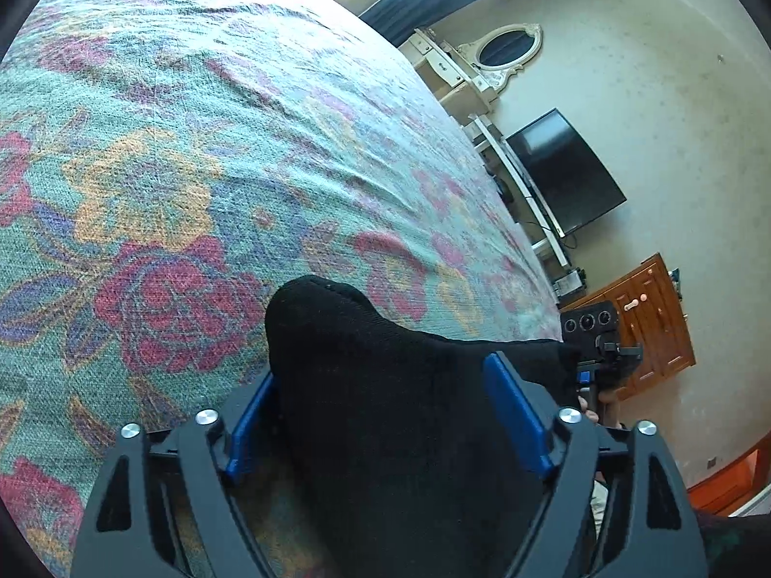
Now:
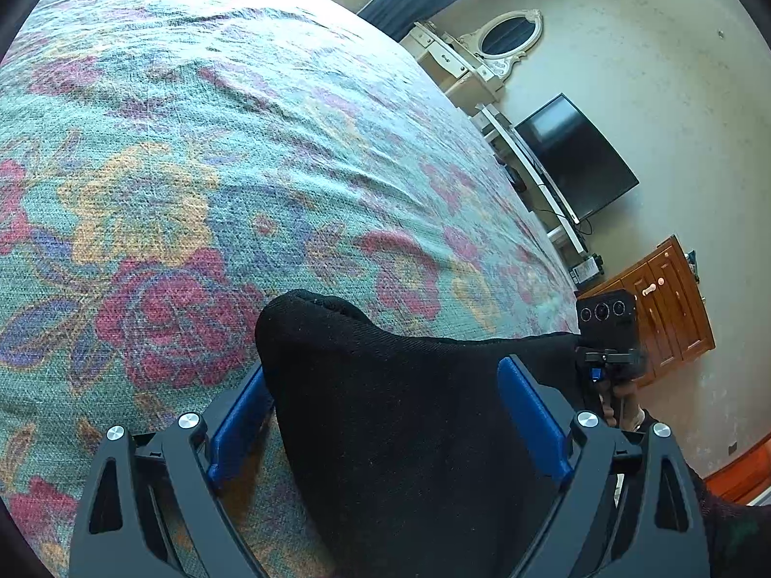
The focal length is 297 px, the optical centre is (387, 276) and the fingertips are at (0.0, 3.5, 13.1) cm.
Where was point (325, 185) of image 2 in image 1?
[321, 183]
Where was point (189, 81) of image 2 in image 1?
[196, 71]
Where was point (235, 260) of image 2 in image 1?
[234, 249]
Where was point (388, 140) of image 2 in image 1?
[382, 145]
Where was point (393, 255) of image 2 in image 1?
[383, 256]
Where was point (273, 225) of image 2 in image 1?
[272, 219]
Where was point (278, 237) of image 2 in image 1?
[276, 230]
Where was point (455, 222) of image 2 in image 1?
[443, 229]
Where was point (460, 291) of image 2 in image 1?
[446, 295]
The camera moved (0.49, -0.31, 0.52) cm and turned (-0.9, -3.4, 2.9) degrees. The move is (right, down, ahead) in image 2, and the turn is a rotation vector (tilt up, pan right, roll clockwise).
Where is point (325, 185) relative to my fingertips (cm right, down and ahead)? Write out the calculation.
Match in image 1: (321, 183)
Lens distortion: small
Without the rotation = (321, 183) rotated by (0.9, 3.4, -2.9) degrees = (334, 182)
Disparity in x = 334 - 325 = 9 px, too small to triangulate
Depth: about 17.9 cm
Right of the camera: about -4.0 cm
Down from the camera: about -5.8 cm
From the fingertips = (right, down, depth) - fingertips = (-4.0, -5.8, 17.9) - (0.0, 3.5, 13.1) = (-4.0, -9.3, 4.8) cm
Between the fingers? no
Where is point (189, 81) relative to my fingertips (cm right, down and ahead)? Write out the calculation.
Match in image 1: (196, 71)
Lens distortion: noticeable, but triangulation still works here
Without the rotation = (196, 71) rotated by (0.9, 3.4, -2.9) degrees = (208, 81)
Disparity in x = 208 - 189 = 19 px
Pixels from centre = 208 - 387 = -179 px
Depth = (focal length * move right - pixels from centre * move ahead) / disparity = (297 * 0.49 - (-179) * 0.52) / 19 = (145.53 - (-93.08)) / 19 = 238.61 / 19 = 12.6 cm
Right of the camera: about -12.6 cm
Down from the camera: about -12.5 cm
From the fingertips = (right, down, depth) - fingertips = (-12.6, -12.5, 12.6) - (0.0, 3.5, 13.1) = (-12.6, -16.0, -0.5) cm
Between the fingers? no
